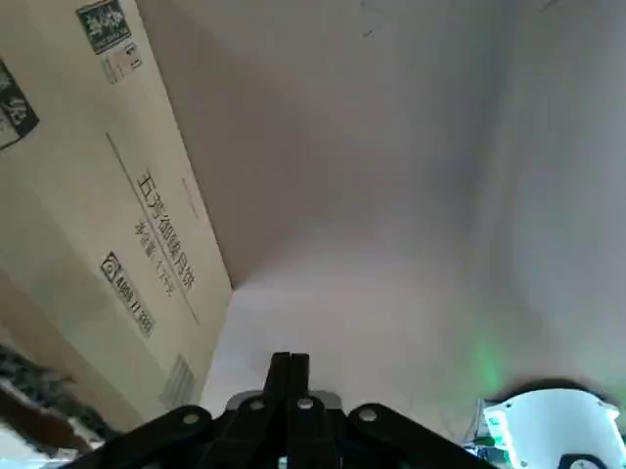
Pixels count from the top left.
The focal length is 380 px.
### depth check: pixel (130, 36) beyond pixel (237, 266)? (Y/N)
N

### Quick one: depth of pixel (182, 197)? Measure in inches.
12.9

### Find the distance between pixel (90, 253) and the camera. Measure in inches.
8.7

### How far apart, point to point, are pixel (90, 253) and pixel (237, 266)? Measure in inches.
8.4

### How far away from the viewer does pixel (27, 153) sit? Measure in inches.
7.0

### Estimate the distance that separates pixel (27, 153) and pixel (122, 30). Measure in inches.
4.6

### depth from camera for pixel (122, 30)
Measure in inches.
9.6

